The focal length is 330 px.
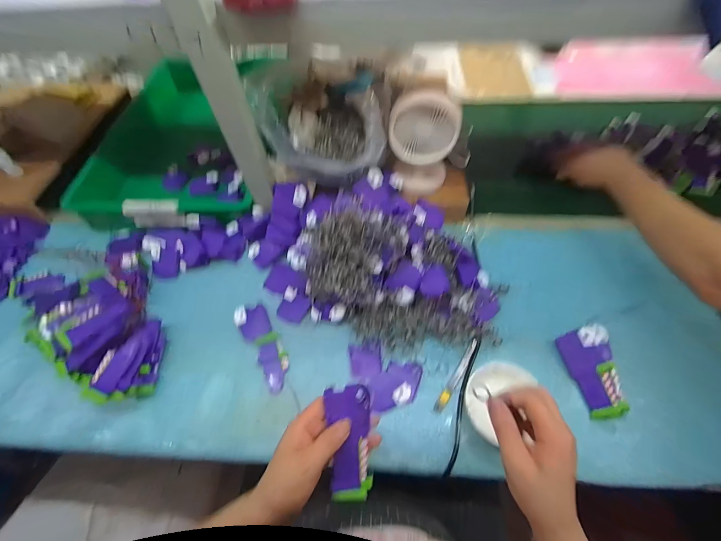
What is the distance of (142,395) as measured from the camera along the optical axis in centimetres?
50.1

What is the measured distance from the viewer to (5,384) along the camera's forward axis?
53.1 cm

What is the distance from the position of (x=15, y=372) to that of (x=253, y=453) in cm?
43.0

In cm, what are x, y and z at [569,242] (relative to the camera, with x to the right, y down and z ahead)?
(38.9, -5.3, 61.3)

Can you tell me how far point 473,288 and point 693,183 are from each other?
1.838ft

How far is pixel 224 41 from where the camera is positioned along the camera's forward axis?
16.08 inches

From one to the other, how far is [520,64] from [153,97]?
101.2 centimetres

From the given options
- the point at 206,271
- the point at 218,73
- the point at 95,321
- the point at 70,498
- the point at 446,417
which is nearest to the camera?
the point at 218,73

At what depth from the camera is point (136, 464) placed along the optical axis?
3.006ft

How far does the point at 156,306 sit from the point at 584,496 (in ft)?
3.55

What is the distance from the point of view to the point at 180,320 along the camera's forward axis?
1.883 feet

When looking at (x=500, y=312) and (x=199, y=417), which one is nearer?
(x=199, y=417)

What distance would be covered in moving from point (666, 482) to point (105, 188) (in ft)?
3.48

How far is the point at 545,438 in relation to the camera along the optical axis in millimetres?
295

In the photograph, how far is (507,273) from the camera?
0.58 m

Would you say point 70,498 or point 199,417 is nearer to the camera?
point 199,417

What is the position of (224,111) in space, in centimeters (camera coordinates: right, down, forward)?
(-18.2, -21.3, 44.2)

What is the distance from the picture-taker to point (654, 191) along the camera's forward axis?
1.639 ft

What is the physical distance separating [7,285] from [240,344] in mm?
481

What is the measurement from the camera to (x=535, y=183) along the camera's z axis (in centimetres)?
70.7

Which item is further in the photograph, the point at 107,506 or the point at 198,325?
the point at 107,506

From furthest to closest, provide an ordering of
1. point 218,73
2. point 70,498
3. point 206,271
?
point 70,498
point 206,271
point 218,73

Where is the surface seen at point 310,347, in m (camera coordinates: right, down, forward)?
(-0.080, 0.124, 0.532)
